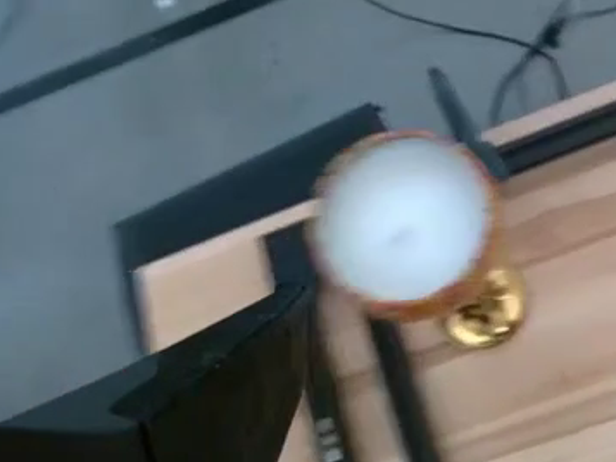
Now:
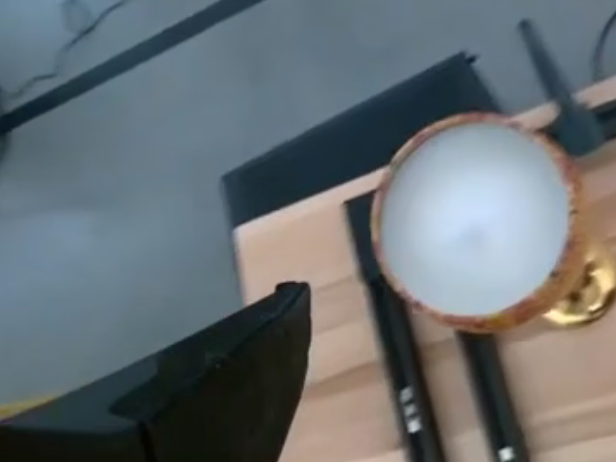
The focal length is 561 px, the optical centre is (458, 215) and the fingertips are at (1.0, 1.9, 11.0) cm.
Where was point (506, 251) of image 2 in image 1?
[432, 247]
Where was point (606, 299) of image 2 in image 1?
[512, 322]
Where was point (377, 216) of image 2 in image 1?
[320, 220]
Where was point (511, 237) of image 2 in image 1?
[437, 235]
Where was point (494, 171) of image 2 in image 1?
[424, 180]
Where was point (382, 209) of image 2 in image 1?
[324, 214]
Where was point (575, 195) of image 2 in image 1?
[493, 198]
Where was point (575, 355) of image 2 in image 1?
[486, 376]
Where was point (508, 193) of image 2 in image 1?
[435, 199]
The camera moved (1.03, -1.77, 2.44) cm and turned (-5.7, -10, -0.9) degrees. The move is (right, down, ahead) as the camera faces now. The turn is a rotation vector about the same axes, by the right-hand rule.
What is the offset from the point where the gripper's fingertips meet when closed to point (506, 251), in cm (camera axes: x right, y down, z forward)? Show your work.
In image 1: (432, 247)
Lens distortion: small
Without the rotation = (432, 247) rotated by (5.7, 10, 0.9) degrees = (530, 191)
Disparity in y = 191 - 251 = -60 px
Pixels from centre = 191 - 215 = -24 px
Depth = (focal length · move down - pixels from centre · move ahead) / disparity = (561 · (-1.77) - (-24) · 2.44) / (-60) = (-992.97 - (-58.56)) / (-60) = -934.41 / (-60) = 15.6 cm
Right of the camera = (x - centre x) · depth / focal length = (506 - 458) · 15.6 / 561 = 1.3 cm
Down from the camera = (y - centre y) · depth / focal length = (251 - 215) · 15.6 / 561 = 1.0 cm
From the fingertips = (right, down, depth) - fingertips = (1.3, 1.0, 15.6) - (1.0, 1.9, 11.0) = (0.3, -0.9, 4.6) cm
Would the fingertips close on that exact spot? no
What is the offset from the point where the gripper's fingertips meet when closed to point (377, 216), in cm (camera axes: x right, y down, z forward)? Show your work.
In image 1: (320, 220)
Lens distortion: small
Without the rotation = (320, 220) rotated by (5.7, 10, 0.9) degrees = (421, 163)
Disparity in y = 163 - 216 = -53 px
Pixels from centre = 163 - 215 = -52 px
Depth = (focal length · move down - pixels from centre · move ahead) / disparity = (561 · (-1.77) - (-52) · 2.44) / (-53) = (-992.97 - (-126.88)) / (-53) = -866.09 / (-53) = 16.3 cm
Right of the camera = (x - centre x) · depth / focal length = (377 - 458) · 16.3 / 561 = -2.4 cm
Down from the camera = (y - centre y) · depth / focal length = (216 - 215) · 16.3 / 561 = 0.0 cm
From the fingertips = (right, down, depth) - fingertips = (-2.4, 0.0, 16.3) - (1.0, 1.9, 11.0) = (-3.4, -1.9, 5.3) cm
Would the fingertips close on that exact spot? no
